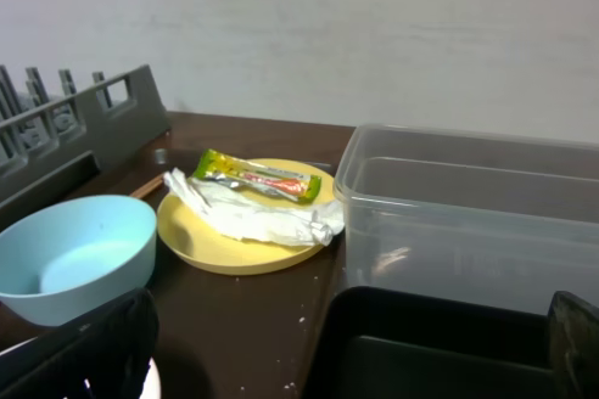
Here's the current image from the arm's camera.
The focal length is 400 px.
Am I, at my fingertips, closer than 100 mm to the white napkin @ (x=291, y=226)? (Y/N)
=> N
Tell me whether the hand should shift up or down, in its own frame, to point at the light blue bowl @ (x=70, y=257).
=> down
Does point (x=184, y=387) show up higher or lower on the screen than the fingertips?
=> lower
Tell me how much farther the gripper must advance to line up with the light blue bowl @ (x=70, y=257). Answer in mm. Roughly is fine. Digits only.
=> 212
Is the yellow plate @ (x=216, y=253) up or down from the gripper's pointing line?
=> down
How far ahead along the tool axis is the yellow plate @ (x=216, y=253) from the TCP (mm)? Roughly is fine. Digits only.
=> 226
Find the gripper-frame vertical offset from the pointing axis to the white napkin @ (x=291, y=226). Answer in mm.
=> 104 down
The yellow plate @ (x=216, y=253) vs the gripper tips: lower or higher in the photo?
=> higher
